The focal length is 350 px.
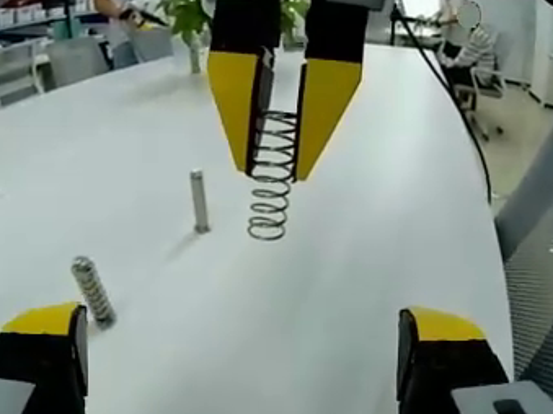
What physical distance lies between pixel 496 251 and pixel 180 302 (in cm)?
27.6

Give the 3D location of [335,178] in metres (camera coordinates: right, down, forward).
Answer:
(0.069, -0.032, 0.401)

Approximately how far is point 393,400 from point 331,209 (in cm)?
20.7

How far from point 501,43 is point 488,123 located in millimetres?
834

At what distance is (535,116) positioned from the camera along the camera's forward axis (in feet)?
10.45

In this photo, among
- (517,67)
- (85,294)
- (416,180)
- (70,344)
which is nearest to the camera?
(70,344)

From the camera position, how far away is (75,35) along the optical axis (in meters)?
3.20

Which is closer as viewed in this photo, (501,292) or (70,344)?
(70,344)

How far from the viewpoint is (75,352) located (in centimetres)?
8.4

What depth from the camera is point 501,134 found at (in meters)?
2.69

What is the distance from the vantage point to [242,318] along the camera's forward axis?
231 mm

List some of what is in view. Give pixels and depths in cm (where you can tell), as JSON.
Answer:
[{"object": "spring", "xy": [269, 202]}, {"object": "bare pin", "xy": [201, 202], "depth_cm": 30.1}]

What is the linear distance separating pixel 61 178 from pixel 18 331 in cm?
39.8

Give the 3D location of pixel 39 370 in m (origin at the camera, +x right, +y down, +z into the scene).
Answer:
(-0.059, 0.046, 0.068)

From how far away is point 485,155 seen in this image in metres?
2.33

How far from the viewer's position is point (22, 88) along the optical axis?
2186 millimetres

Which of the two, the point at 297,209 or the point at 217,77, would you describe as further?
the point at 297,209

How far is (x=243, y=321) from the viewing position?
22.8cm
